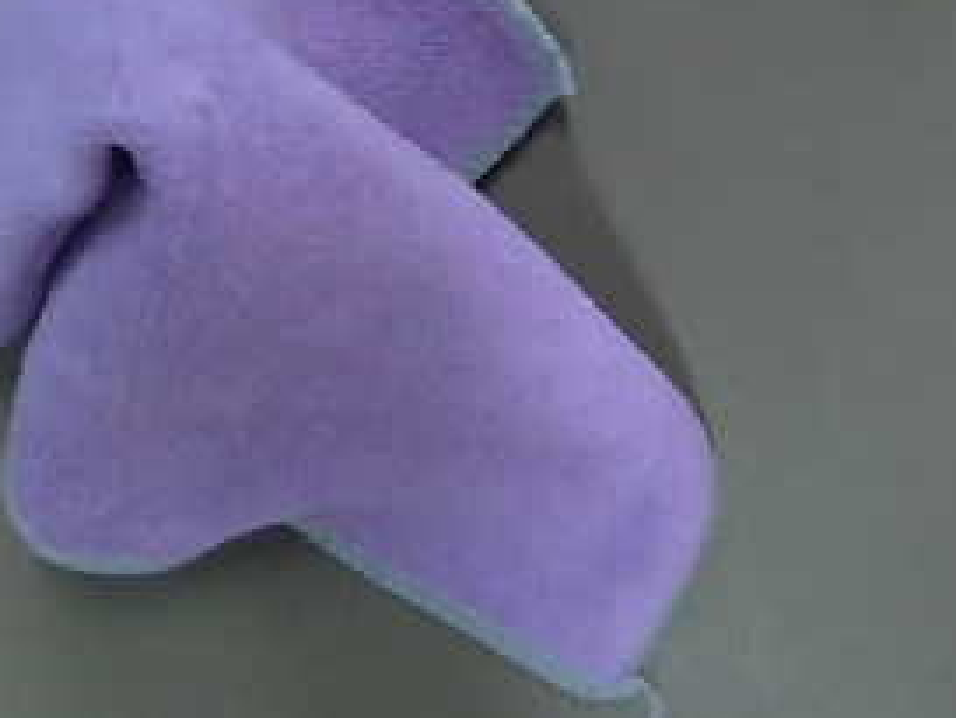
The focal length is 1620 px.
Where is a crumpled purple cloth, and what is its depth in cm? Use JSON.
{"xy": [250, 355], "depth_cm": 26.2}
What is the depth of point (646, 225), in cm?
31.7
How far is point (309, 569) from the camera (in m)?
0.32
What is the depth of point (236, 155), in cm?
22.5
